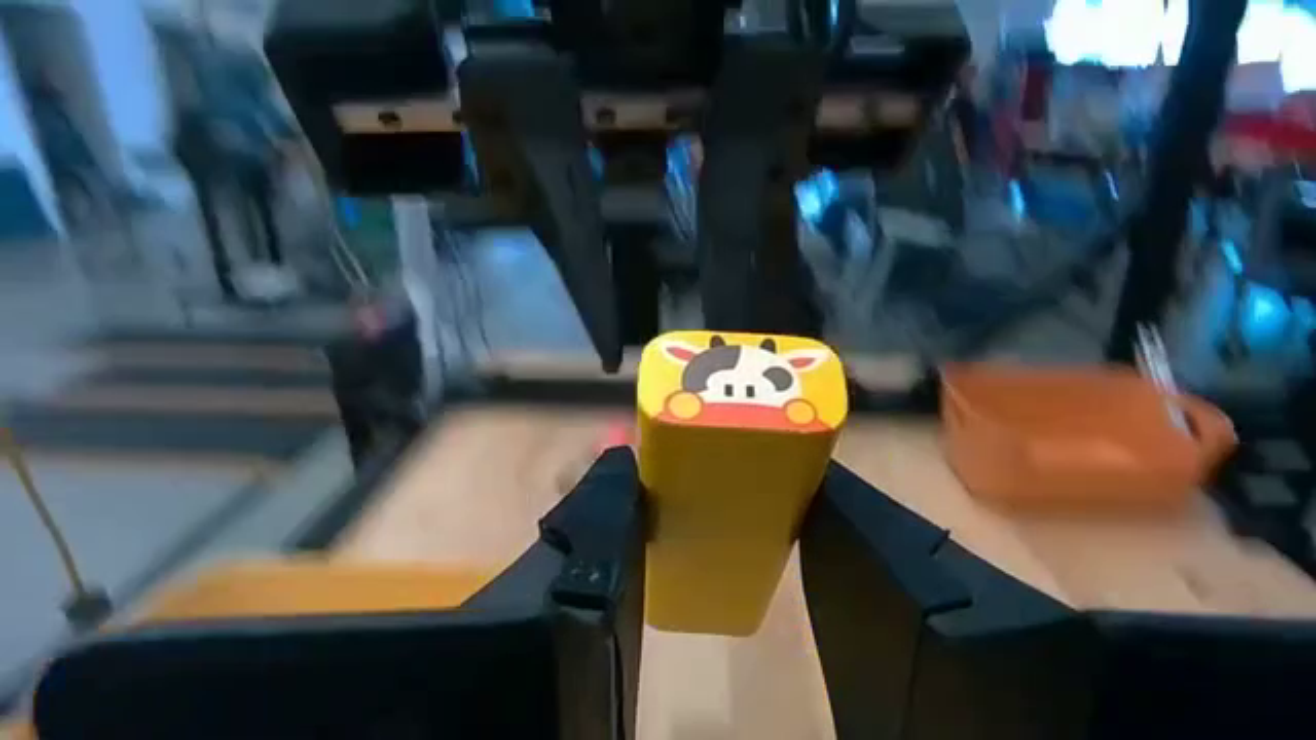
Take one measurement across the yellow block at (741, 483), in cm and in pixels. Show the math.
Actual span ≈ 2.3 cm
Opposite edges: (644, 483), (819, 483)
Span in pixels = 819 - 644 = 175 px
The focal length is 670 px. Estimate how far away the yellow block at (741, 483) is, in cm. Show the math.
Depth = focal length * actual span / span in pixels = 670 * 2.3 / 175 = 8.8 cm
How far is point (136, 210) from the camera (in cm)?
410.4
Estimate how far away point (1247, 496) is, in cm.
58.4
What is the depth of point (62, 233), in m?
4.145
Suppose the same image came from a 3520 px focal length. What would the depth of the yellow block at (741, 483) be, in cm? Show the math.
Depth = focal length * actual span / span in pixels = 3520 * 2.3 / 175 = 46.3 cm
